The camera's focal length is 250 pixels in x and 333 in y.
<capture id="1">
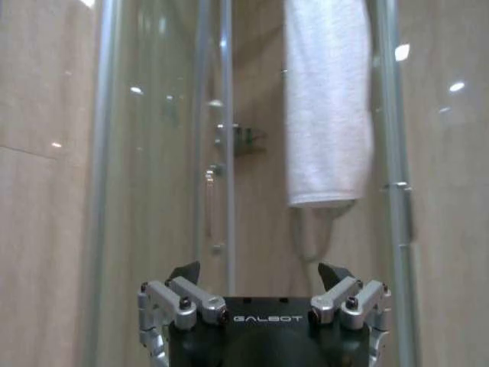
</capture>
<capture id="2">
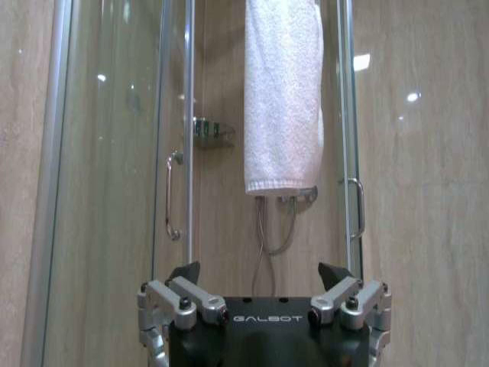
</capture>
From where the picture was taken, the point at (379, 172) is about 112.1 cm away.
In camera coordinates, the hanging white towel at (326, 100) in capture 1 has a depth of 45.0 cm.
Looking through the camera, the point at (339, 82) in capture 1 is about 45.0 cm away.
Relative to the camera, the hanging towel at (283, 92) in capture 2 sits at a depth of 48.3 cm.
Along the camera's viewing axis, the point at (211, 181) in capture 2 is 144.3 cm out.
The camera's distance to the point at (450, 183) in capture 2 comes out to 102.1 cm.
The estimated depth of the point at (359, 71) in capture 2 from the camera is 120.6 cm.
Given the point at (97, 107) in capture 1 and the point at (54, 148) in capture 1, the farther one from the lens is the point at (97, 107) in capture 1.
